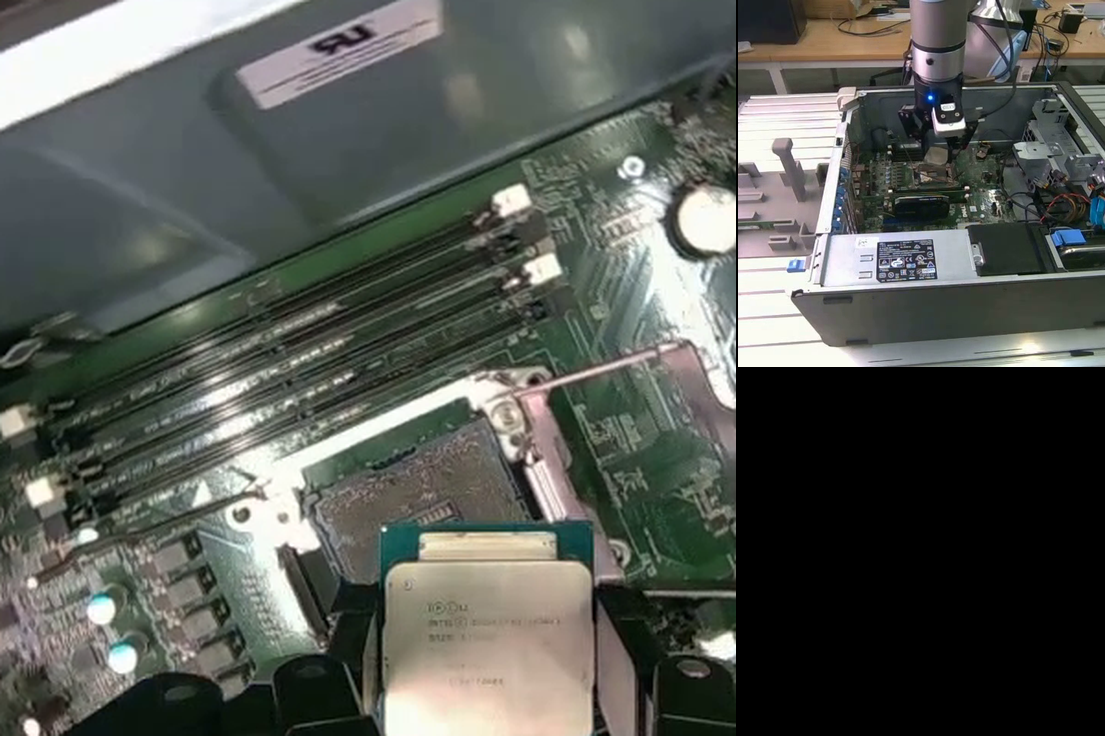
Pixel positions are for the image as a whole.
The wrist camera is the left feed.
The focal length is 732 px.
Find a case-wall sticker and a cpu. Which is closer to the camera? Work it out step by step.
Case-wall sticker: at (341, 46), depth ~ 10.4 cm
Cpu: at (485, 648), depth ~ 14.8 cm
Depths: 10.4 < 14.8
Answer: case-wall sticker
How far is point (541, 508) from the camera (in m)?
0.209
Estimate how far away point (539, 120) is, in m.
0.195
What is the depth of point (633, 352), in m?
0.218
